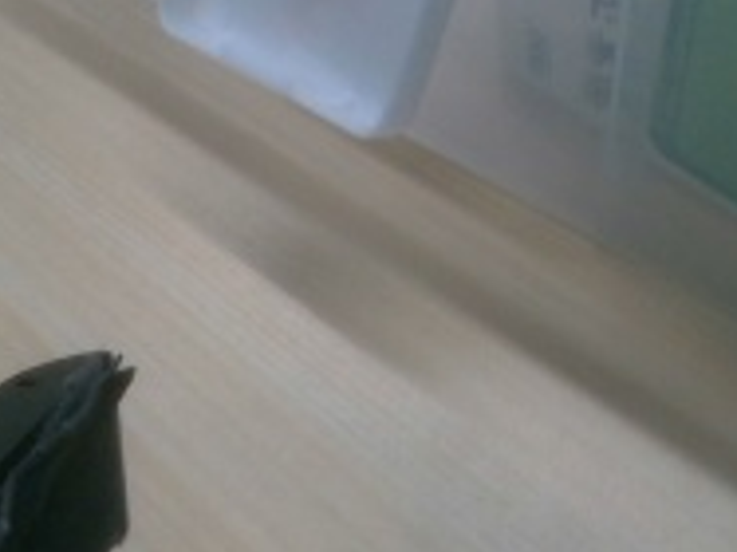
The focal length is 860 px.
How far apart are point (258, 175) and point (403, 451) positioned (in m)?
0.09

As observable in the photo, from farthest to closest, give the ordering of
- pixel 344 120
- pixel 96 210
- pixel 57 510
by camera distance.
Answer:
pixel 96 210 > pixel 344 120 > pixel 57 510

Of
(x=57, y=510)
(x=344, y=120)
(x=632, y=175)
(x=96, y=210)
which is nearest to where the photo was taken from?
(x=57, y=510)

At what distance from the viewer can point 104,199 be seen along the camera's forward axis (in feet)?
0.80

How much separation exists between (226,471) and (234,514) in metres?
0.01

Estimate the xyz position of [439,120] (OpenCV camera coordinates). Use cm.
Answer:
(1.9, -4.1, 23.1)

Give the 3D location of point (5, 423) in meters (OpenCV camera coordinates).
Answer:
(-0.034, 0.014, 0.078)

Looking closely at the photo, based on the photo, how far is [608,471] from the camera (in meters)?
0.18

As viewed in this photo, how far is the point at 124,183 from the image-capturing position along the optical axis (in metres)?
0.25

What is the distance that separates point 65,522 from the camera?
0.08 m

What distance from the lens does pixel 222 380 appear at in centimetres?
20.6

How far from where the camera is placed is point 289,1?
0.18 m

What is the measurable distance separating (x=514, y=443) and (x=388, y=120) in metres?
0.07

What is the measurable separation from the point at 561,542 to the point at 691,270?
70mm

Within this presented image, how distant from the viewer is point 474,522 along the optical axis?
0.18 meters

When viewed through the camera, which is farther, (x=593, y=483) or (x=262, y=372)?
(x=262, y=372)

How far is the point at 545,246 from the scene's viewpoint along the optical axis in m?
0.21

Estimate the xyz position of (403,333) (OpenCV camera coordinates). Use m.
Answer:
(0.009, 0.014, 0.205)

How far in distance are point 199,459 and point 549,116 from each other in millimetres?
114

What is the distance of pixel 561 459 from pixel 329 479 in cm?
5.1

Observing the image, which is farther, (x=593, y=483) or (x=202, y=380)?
(x=202, y=380)

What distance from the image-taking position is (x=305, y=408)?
0.650 feet

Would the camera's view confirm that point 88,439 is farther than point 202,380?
No
